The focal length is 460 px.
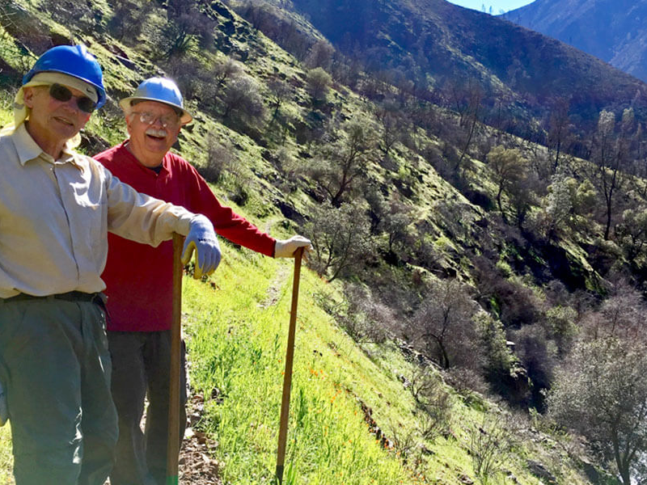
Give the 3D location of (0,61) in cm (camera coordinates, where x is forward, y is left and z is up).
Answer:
(1672, 1119, 631)

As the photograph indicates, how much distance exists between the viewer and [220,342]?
6.27 meters

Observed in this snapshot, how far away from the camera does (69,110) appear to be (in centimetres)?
227

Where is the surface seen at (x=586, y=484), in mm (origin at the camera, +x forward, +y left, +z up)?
(21044, -12528, -11524)

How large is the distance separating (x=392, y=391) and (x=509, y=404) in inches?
684

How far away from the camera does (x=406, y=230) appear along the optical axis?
40.2 metres

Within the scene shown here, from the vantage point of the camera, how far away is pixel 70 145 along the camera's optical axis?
7.89 ft

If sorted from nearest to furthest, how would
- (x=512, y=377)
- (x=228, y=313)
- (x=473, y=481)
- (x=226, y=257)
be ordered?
(x=228, y=313)
(x=473, y=481)
(x=226, y=257)
(x=512, y=377)

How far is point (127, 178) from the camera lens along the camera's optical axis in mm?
2983

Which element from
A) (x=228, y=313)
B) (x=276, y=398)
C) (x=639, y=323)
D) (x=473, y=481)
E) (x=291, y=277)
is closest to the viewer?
(x=276, y=398)

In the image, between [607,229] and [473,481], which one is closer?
[473,481]

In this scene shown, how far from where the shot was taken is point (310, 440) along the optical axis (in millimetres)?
5000

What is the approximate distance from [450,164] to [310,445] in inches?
2570

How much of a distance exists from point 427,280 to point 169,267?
35.2 meters

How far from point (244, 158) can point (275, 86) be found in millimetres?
27519

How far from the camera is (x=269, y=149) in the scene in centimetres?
4532

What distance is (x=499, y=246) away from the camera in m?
49.2

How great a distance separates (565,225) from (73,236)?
65211 millimetres

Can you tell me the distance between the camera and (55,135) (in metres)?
2.23

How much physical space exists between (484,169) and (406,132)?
13.2 metres

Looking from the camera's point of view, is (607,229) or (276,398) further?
(607,229)

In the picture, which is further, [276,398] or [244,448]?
[276,398]

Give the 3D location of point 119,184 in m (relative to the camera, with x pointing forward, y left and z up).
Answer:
(2.56, 1.10, 0.31)
